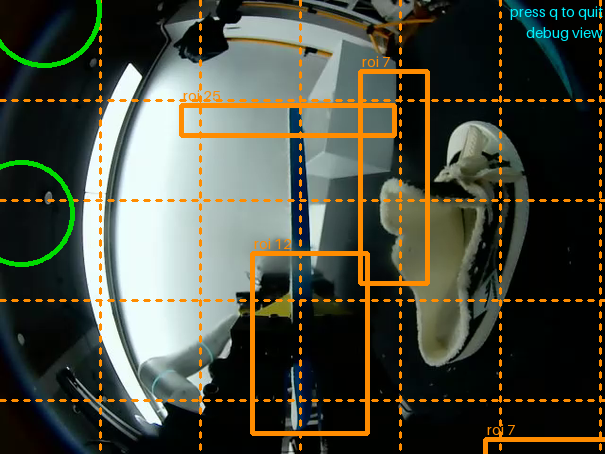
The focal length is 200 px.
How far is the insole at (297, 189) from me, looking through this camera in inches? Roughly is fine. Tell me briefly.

It's about 4 inches away.

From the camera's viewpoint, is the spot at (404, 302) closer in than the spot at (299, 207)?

no

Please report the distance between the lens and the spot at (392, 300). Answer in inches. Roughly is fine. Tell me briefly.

Approximately 12 inches.

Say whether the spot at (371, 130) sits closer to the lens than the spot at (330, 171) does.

yes

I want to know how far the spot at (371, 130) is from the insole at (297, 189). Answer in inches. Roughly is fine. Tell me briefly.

Roughly 13 inches.

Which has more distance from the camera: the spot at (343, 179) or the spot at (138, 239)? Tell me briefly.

The spot at (138, 239) is the farther one.

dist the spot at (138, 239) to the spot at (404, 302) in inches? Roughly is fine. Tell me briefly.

It comes to 79 inches.

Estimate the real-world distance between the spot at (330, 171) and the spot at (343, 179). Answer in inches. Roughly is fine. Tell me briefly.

Just about 3 inches.

